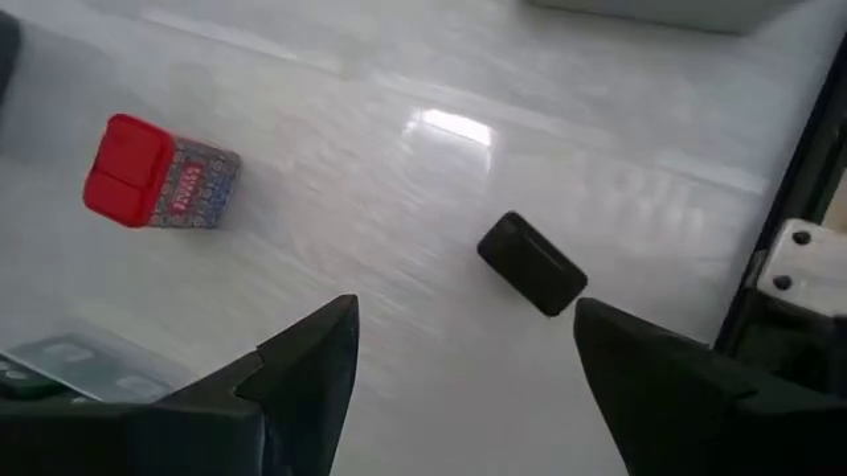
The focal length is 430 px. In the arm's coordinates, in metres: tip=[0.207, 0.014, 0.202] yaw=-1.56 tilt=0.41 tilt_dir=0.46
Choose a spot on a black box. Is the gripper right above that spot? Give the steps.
Black box: at (531, 263)
Spot straight below the gripper: (494, 275)
Gap right in the image ≈ 0.019 m
Gap up in the image ≈ 0.007 m
Image right, in the arm's axes = (cos(yaw), sin(yaw)) = (cos(-1.56), sin(-1.56)) = (0.011, -1.000)
Image up, in the arm's axes = (-sin(yaw), cos(yaw)) = (1.000, 0.011)
Move = gap right × image right + gap up × image up = 0.019 × (0.011, -1.000) + 0.007 × (1.000, 0.011) = (0.007, -0.019) m
New position = tip + move = (0.207, 0.014) + (0.007, -0.019) = (0.214, -0.005) m
Distance to move = √(0.007² + (-0.019)²) = 0.02025 m
Lined up (within 0.02 m)? 0.02025 ≥ 0.02, so no
